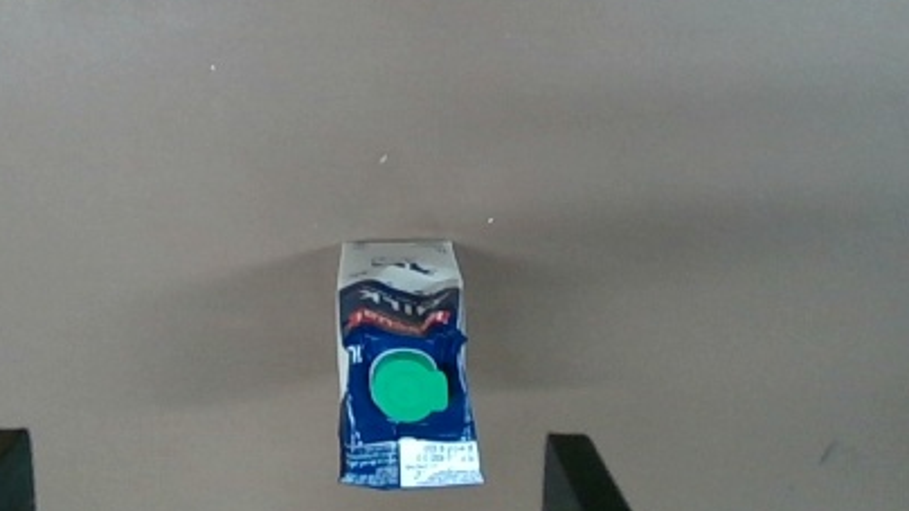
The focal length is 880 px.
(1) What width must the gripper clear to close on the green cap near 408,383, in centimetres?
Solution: 3.3
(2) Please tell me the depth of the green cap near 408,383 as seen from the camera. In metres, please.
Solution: 0.403
